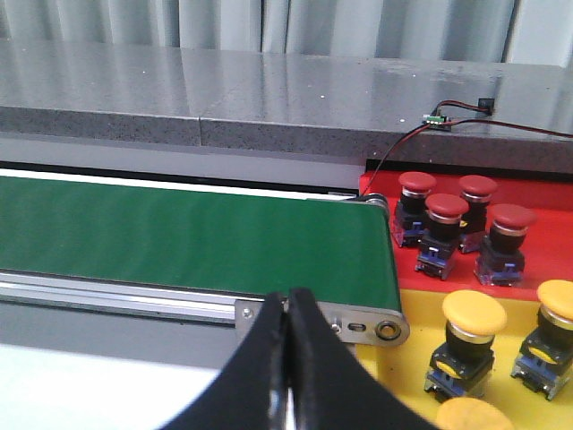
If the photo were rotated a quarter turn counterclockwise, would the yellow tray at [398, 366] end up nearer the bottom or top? top
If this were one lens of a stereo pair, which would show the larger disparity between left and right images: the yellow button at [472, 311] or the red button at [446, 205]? the yellow button
